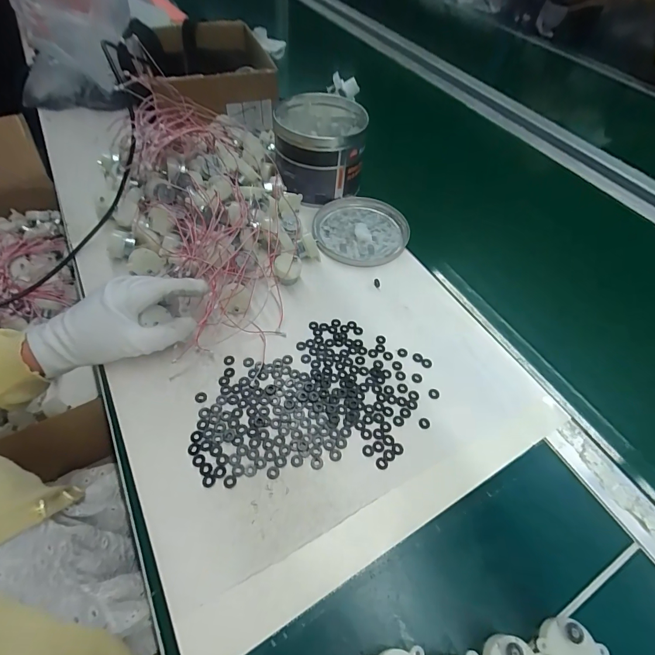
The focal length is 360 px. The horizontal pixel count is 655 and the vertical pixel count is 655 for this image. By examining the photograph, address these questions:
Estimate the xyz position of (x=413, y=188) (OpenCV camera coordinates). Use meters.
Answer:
(0.297, -0.481, 1.258)

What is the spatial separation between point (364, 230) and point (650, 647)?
0.472 m

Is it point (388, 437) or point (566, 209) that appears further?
point (566, 209)

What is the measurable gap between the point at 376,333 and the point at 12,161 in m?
0.655

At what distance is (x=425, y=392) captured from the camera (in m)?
0.366

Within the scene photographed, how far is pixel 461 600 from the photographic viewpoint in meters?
0.268

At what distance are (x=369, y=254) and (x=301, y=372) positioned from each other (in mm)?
201

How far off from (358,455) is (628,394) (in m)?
0.747

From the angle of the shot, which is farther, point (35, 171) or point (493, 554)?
point (35, 171)

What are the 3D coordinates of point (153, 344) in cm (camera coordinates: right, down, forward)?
(-16.7, 1.7, 34.9)

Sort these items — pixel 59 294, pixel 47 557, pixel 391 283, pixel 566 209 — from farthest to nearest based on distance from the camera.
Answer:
pixel 566 209
pixel 59 294
pixel 391 283
pixel 47 557

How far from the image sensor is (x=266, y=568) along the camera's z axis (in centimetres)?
27.0

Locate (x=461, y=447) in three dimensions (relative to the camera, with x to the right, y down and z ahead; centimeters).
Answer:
(12.3, 11.1, 33.4)

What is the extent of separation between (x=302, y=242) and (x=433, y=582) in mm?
363

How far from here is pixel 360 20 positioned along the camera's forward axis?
103.7 centimetres

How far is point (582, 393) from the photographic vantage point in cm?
83.1

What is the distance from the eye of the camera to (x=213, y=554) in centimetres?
27.3

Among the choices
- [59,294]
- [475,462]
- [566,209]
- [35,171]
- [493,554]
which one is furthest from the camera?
[566,209]

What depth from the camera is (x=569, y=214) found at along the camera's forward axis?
0.733m

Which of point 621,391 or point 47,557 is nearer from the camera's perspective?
point 47,557

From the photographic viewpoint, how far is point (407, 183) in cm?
128.8

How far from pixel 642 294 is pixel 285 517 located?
785 millimetres

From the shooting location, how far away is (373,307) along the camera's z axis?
0.423m
